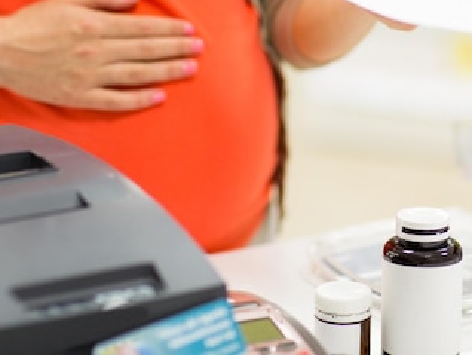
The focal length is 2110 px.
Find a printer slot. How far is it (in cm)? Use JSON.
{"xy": [91, 291], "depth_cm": 124.8}
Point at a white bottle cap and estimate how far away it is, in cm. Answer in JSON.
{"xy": [343, 302], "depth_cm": 144.6}
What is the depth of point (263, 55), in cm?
188.0
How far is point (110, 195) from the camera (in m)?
1.327
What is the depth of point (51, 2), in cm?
174.3
